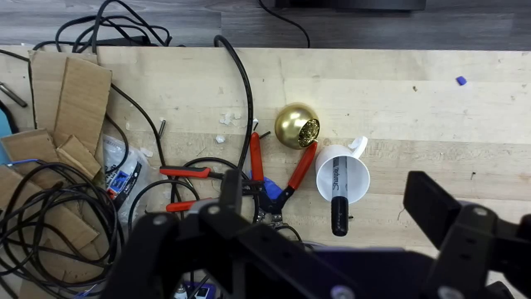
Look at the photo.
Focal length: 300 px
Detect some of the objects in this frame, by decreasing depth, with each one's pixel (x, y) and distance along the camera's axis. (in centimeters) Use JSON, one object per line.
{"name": "clear plastic bag", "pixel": [123, 185], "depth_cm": 51.7}
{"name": "red handled pliers", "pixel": [274, 207], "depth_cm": 51.5}
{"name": "brown cardboard piece", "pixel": [79, 233], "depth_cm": 51.4}
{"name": "red handled pliers", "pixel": [205, 172], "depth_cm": 49.8}
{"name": "black cable", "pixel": [218, 38], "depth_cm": 49.2}
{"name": "brown cardboard piece", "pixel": [72, 153], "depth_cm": 48.3}
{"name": "black cable", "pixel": [22, 226], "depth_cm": 47.5}
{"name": "brown cardboard piece", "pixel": [38, 144], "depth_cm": 47.4}
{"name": "brown cardboard piece", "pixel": [85, 91], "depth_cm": 46.6}
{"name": "brown cardboard piece", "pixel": [47, 68], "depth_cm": 46.5}
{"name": "white mug", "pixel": [358, 173], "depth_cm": 44.1}
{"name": "gold ball", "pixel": [297, 125], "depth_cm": 42.2}
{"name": "black marker", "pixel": [339, 201], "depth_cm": 40.7}

